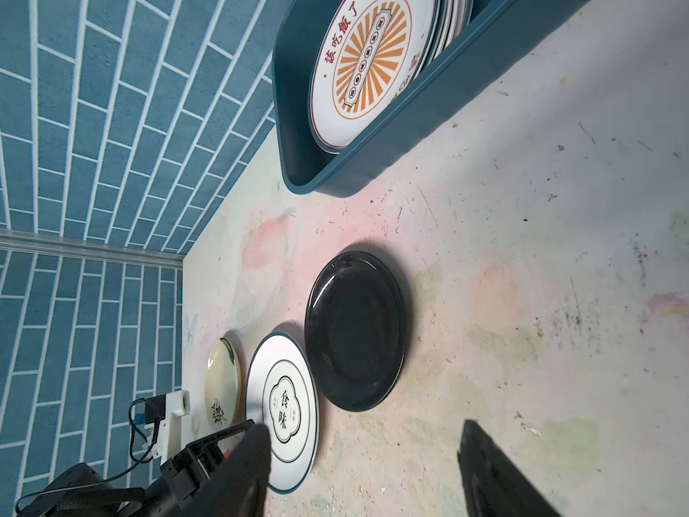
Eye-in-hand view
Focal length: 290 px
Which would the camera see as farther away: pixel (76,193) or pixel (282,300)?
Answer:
pixel (76,193)
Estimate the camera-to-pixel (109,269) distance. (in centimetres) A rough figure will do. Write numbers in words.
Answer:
eighty centimetres
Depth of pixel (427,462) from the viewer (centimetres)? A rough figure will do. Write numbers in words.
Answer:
twenty-three centimetres
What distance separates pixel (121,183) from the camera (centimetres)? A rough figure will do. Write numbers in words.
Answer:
sixty-three centimetres
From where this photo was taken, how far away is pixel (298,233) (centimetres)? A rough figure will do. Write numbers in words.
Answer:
forty-three centimetres
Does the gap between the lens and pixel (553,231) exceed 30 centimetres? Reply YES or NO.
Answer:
NO
